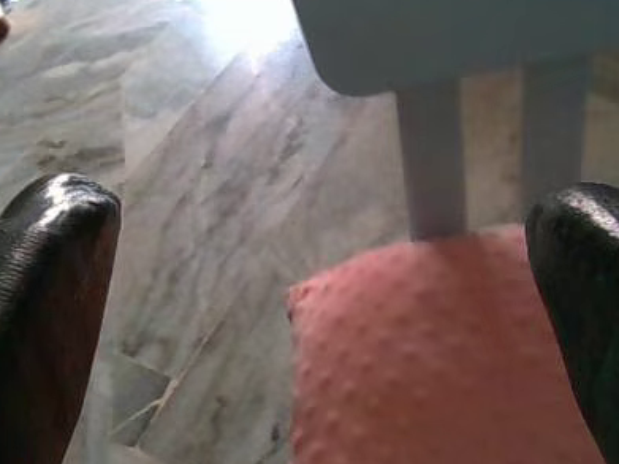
[request] Measured from the camera, is the point at (420, 442) farther than the point at (273, 407)? Return a boolean.
[reply] false
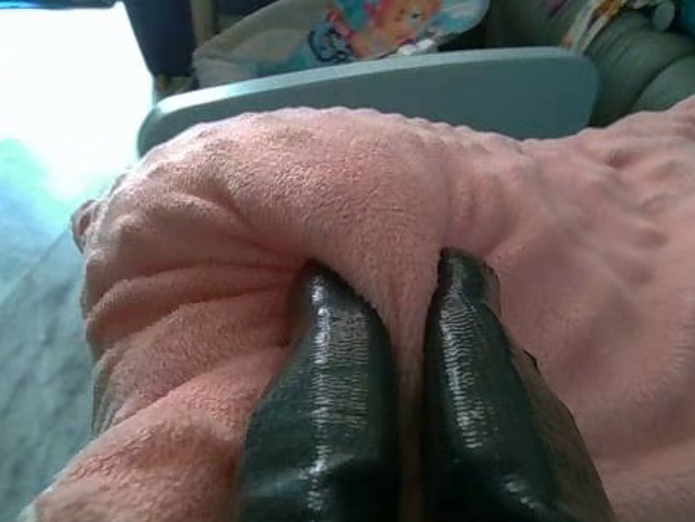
[request] Measured from the camera, is the point at (576, 303) farther than the point at (579, 102)? Return a boolean.
[reply] false
